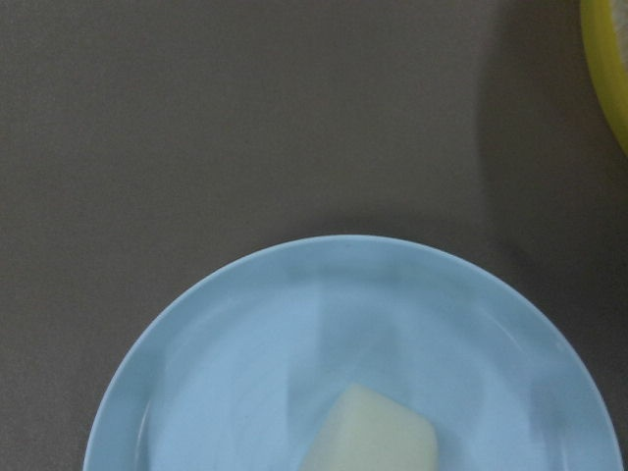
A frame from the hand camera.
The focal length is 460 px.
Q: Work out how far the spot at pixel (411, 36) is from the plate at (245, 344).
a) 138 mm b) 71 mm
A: a
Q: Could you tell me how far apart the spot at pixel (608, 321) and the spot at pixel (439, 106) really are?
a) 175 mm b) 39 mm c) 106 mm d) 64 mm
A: c
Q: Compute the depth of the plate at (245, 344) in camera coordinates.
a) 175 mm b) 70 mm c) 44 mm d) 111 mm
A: a
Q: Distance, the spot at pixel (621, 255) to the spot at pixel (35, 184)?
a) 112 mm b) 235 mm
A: b
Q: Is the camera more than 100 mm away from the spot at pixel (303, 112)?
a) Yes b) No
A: a
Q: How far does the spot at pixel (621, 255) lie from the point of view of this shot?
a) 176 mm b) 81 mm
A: a
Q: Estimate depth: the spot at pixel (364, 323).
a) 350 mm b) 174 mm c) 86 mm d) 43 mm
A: b
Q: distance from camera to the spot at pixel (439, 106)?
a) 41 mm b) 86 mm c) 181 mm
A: c
